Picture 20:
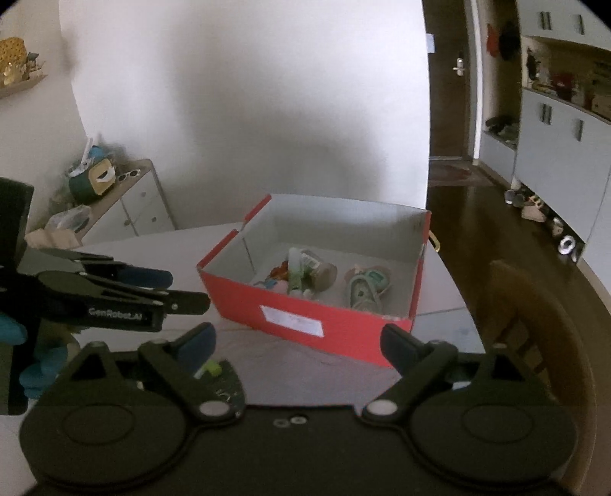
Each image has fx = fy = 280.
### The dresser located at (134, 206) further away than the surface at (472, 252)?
no

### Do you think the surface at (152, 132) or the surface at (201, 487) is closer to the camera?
the surface at (201, 487)

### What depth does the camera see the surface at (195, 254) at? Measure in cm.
about 57.4 centimeters

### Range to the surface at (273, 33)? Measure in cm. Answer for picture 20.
about 82.1 centimeters

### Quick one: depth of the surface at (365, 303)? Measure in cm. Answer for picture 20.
about 36.7 centimeters

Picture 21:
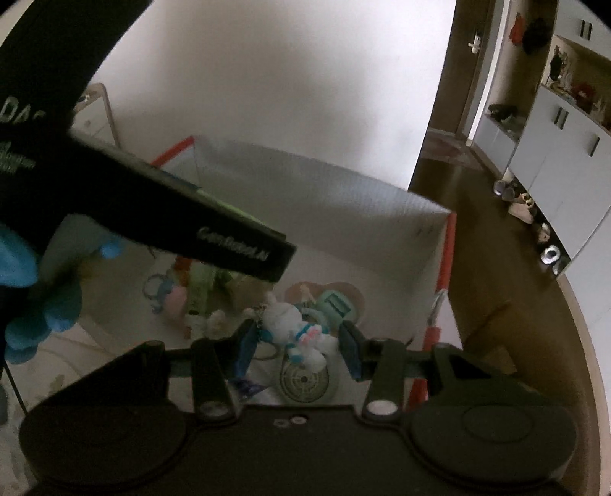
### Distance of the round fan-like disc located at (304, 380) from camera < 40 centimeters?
yes

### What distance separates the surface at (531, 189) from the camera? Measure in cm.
about 149.3 centimeters

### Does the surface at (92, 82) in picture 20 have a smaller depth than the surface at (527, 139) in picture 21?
yes

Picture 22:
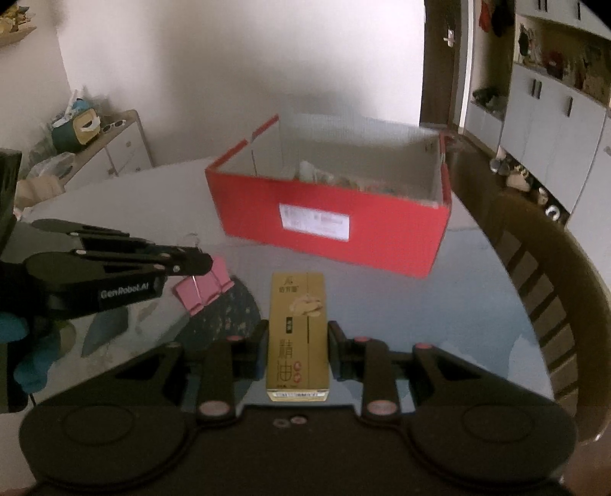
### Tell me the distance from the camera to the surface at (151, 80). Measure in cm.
about 91.5 centimeters

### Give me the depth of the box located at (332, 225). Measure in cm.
about 30.1 centimeters

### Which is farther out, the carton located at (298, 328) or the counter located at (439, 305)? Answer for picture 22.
the counter

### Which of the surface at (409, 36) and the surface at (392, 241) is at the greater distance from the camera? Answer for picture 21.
the surface at (409, 36)

